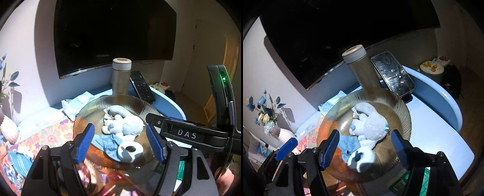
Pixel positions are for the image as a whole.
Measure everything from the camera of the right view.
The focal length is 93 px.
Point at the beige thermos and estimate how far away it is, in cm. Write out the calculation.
Pixel: (361, 68)
Edges: (353, 73), (372, 64)
Span in the image = √((372 - 353)² + (73 - 64)²) = 21 px
Actual span ≈ 6.2 cm
Depth = focal length × actual span / span in the image = 93 × 6.2 / 21 = 27.5 cm
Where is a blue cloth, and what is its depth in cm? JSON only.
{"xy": [348, 145], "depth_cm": 24.7}
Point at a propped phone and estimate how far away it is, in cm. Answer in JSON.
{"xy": [392, 74], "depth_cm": 26.3}
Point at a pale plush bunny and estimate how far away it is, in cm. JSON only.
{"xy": [370, 125], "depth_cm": 22.7}
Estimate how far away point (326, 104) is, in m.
0.350
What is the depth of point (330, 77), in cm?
42.8
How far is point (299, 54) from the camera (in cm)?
22.8
